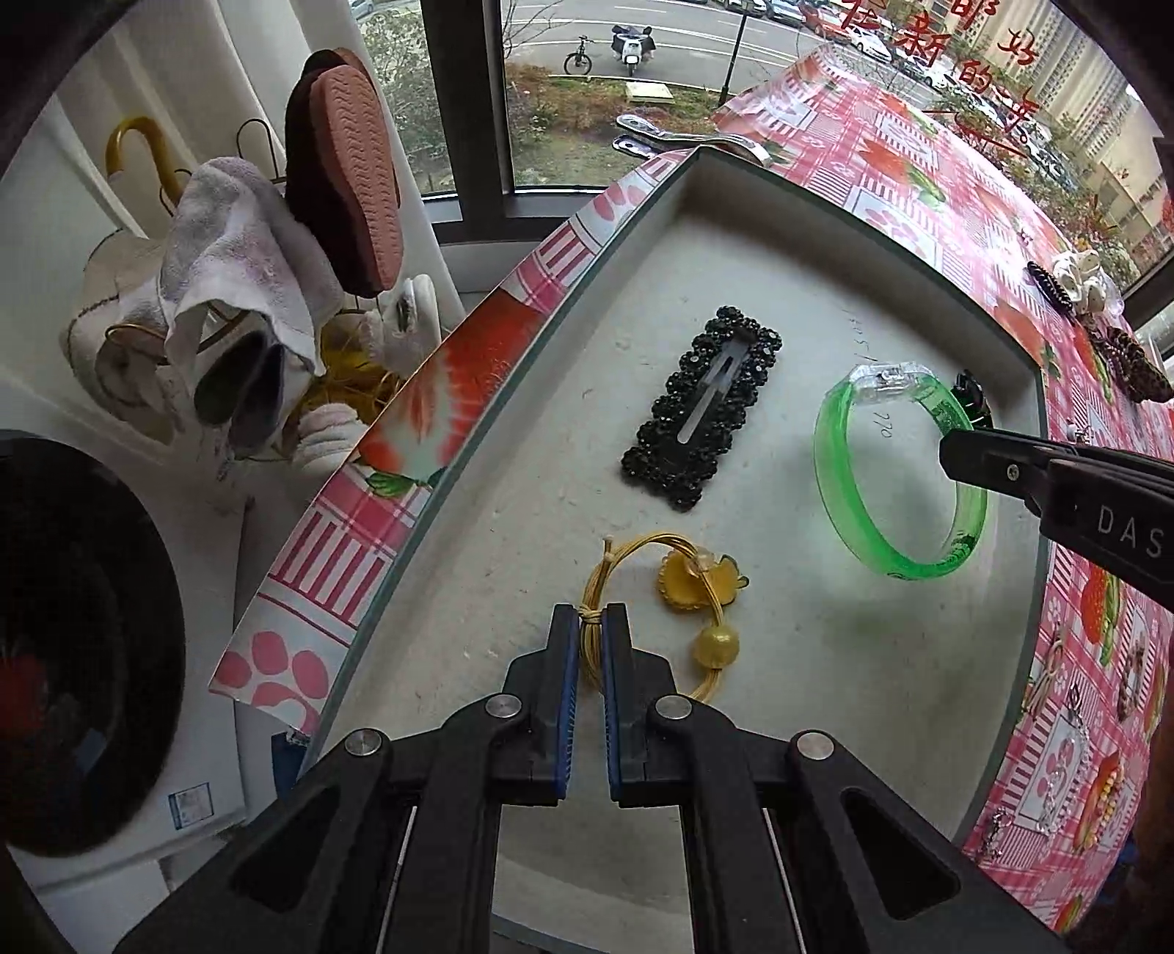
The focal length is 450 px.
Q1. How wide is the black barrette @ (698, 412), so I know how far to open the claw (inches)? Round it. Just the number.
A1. 1

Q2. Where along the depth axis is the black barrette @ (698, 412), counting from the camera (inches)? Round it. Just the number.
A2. 6

